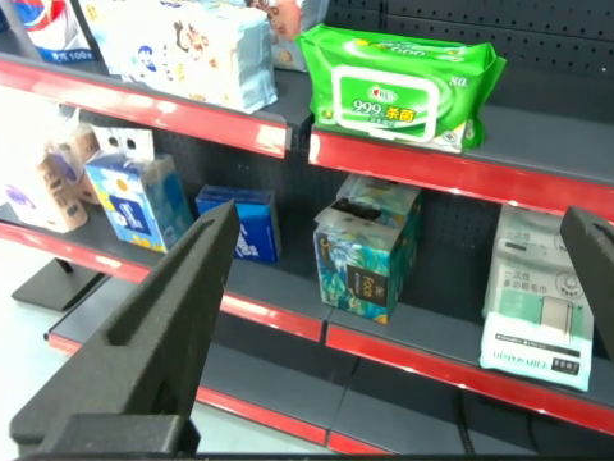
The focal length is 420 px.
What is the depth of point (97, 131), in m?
0.775
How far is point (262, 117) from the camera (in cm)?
50.4
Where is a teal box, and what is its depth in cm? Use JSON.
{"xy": [371, 243], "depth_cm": 64.4}
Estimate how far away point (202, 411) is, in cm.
103.8
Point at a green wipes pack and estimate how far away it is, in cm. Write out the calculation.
Location: (402, 88)
Opposite edges: (309, 80), (486, 99)
Size in the image = sqrt((486 - 309)**2 + (99 - 80)**2) = 178 px
True size ~ 18.8 cm
Depth = focal length * true size / size in the image = 420 * 18.8 / 178 = 44.4 cm
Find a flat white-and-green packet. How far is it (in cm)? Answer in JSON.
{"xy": [541, 307], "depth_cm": 70.4}
